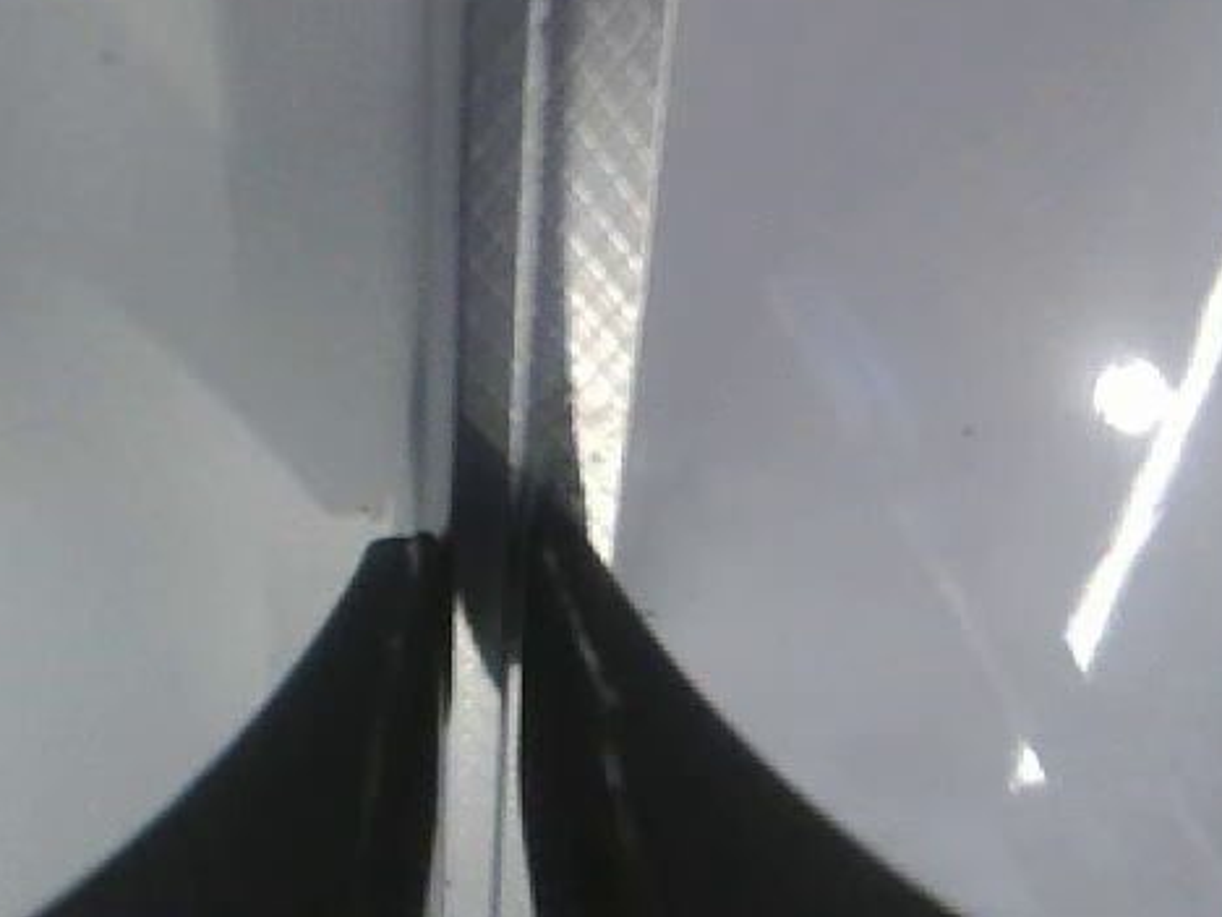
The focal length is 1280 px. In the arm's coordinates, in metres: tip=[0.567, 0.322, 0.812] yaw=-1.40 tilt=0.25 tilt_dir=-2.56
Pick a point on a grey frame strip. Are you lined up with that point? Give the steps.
Grey frame strip: at (604, 103)
Spot straight below the gripper: (483, 592)
Error right in the picture ≈ 0.010 m
Error up in the picture ≈ 0.048 m
Picture right, in the arm's axes = (cos(yaw), sin(yaw)) = (cos(-1.40), sin(-1.40)) = (0.170, -0.985)
Picture up, in the arm's axes = (-sin(yaw), cos(yaw)) = (0.985, 0.170)
Move = error right × picture right + error up × picture up = 0.010 × (0.170, -0.985) + 0.048 × (0.985, 0.170) = (0.049, -0.002) m
Goal = tip + move = (0.567, 0.322) + (0.049, -0.002) = (0.616, 0.320) m
Distance to move = √(0.049² + (-0.002)²) = 0.049 m
Lined up (within 0.02 m)? 0.049 ≥ 0.02, so no
